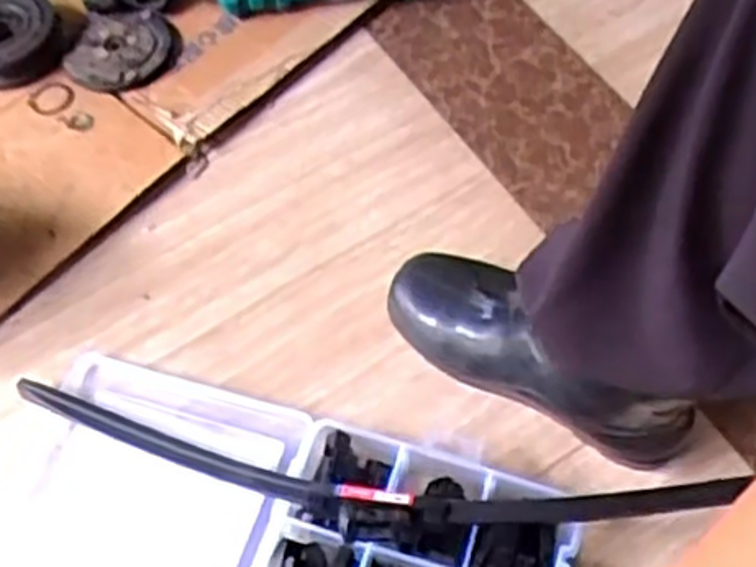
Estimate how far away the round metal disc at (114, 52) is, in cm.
90.7
